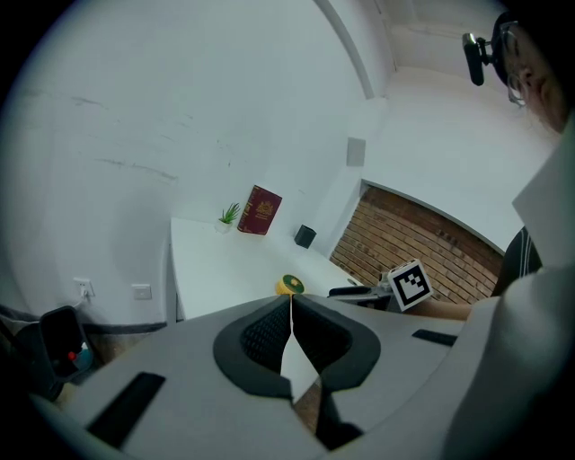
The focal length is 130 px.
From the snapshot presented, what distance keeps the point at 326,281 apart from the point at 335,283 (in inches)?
2.30

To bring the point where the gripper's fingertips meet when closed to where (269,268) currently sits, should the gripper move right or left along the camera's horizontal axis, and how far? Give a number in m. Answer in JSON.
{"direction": "left", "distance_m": 0.071}

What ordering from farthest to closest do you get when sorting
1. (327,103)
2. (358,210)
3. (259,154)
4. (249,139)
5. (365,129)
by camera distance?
1. (358,210)
2. (365,129)
3. (327,103)
4. (259,154)
5. (249,139)

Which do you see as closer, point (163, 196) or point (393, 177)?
point (163, 196)

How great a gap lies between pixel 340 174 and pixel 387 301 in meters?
1.028

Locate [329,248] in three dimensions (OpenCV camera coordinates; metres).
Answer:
(0.353, 0.180, 1.145)

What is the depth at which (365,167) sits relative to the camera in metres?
0.980

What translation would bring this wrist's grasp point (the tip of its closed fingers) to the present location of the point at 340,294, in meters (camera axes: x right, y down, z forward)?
(0.116, 0.105, 0.182)

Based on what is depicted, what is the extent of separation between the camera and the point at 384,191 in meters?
1.005

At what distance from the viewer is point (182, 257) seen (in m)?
0.283

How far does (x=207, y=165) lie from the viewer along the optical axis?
0.422m

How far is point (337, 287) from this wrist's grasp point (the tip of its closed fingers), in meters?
0.510

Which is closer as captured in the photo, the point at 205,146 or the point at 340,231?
the point at 205,146

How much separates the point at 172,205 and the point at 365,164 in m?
1.262

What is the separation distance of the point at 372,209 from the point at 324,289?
91.1cm

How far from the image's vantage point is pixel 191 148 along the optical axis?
0.358 metres

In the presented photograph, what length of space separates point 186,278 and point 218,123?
490 mm

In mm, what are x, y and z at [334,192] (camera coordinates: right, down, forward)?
(377, -289, 1062)

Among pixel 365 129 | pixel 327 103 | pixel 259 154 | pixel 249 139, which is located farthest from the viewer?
pixel 365 129

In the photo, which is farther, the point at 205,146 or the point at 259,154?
the point at 259,154

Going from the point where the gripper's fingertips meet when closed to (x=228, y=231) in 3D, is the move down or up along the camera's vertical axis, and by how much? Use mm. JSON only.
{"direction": "up", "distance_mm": 39}

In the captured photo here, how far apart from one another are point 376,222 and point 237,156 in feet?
3.626

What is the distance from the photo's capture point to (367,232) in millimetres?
1058

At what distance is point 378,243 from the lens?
98.7cm

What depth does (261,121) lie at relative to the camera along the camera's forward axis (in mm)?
464

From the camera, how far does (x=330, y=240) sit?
108.8cm

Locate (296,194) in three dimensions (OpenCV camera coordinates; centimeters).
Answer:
(4.4, -19.9, 79.2)
